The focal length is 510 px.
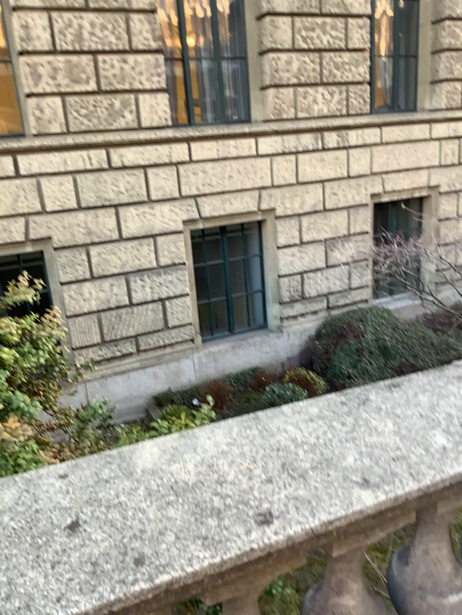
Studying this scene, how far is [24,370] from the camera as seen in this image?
206cm

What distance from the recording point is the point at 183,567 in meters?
0.70

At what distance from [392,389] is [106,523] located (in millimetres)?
677

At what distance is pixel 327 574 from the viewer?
3.66ft

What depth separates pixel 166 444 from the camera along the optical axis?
0.96 metres

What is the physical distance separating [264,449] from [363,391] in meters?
0.32

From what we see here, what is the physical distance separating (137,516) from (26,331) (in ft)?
4.60

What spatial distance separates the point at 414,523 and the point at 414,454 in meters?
0.38

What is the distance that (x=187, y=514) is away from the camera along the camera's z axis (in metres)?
0.78

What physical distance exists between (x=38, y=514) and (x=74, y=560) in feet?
0.38

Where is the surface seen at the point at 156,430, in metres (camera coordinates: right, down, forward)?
(-0.21, 0.36, 1.43)

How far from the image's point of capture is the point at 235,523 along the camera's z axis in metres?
0.76

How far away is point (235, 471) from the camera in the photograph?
868 millimetres

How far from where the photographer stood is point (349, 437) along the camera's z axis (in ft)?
3.15

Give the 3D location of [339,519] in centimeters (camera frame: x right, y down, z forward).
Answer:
(17, 34, 78)

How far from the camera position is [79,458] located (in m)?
0.98

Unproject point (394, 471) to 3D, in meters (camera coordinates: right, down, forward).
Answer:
(0.28, 0.29, 0.87)
